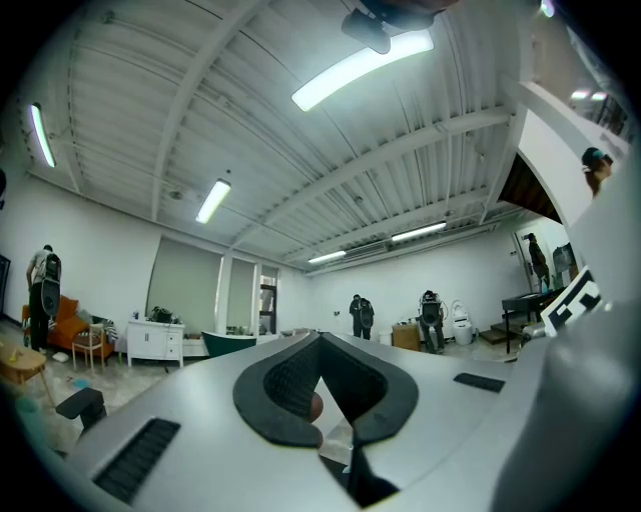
Depth estimate for the spot at 299,280, please. Approximately 5.54 m.
Please determine whether the spot at 215,224 is closer to the camera than the spot at 334,285. Yes.
distance from camera to the spot at 338,312? Approximately 4.85 m.
What depth would a depth sensor at the camera report for the spot at 188,339? Approximately 2.28 m.
